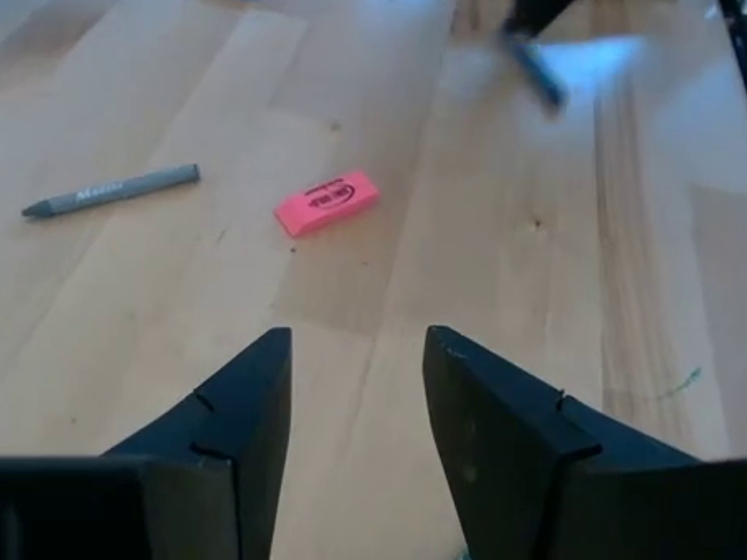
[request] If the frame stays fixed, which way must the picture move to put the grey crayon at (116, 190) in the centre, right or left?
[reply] Right.
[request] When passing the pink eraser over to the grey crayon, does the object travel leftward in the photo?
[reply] Yes.
